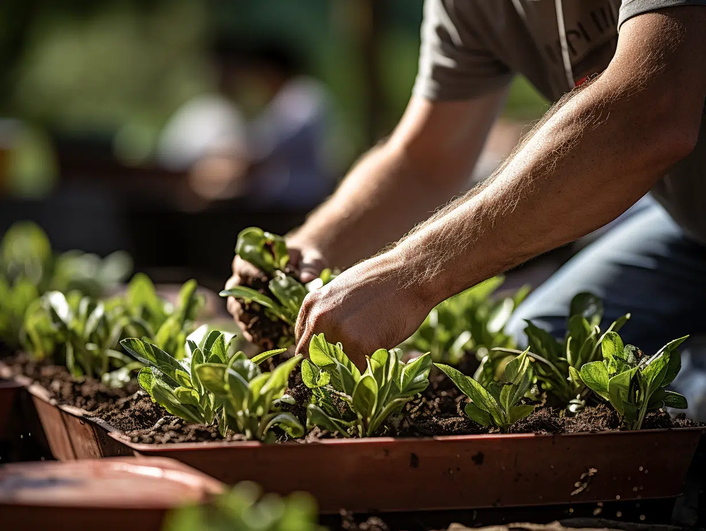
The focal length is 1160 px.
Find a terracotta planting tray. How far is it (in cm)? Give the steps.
Position in the image: (454, 470)
Opposite edges: (115, 436), (687, 466)
Size in the image = √((687 − 115)² + (466 − 436)²) = 573 px
Actual size ≈ 46.0 cm
Depth = focal length × actual size / size in the image = 1160 × 46.0 / 573 = 93.1 cm
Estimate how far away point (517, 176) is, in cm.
96.3
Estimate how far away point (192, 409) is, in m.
0.97
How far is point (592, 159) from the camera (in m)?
0.94
